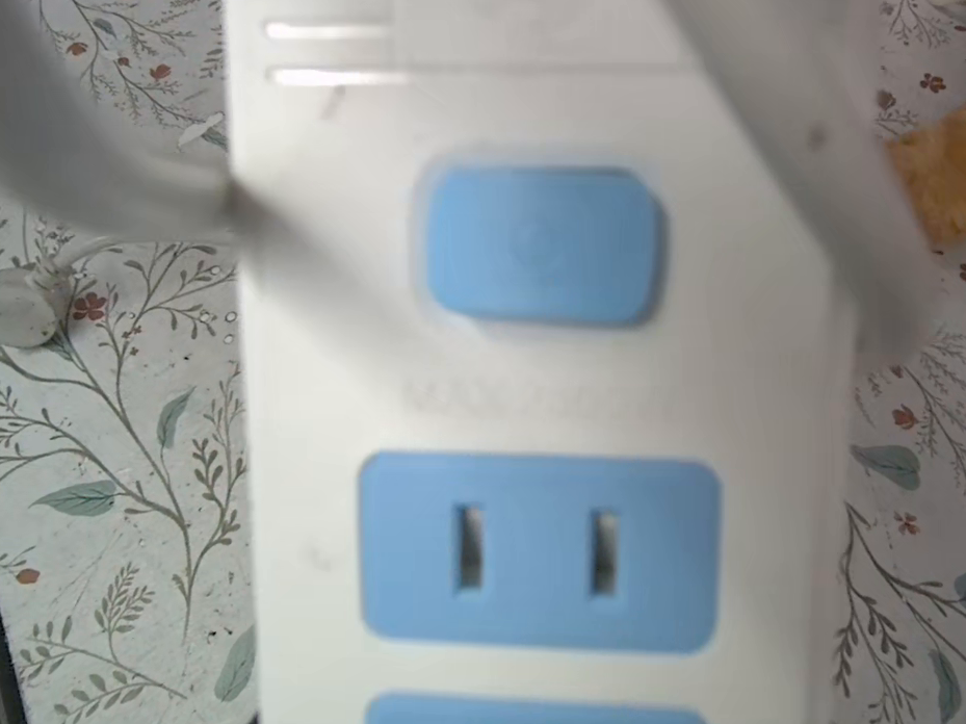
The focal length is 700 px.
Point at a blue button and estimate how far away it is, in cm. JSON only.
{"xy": [542, 237], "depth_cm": 6.2}
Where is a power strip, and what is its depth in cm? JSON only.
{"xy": [549, 315], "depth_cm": 6.3}
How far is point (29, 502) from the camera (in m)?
0.303
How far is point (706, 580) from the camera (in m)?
0.067
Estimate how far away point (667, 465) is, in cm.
6.6
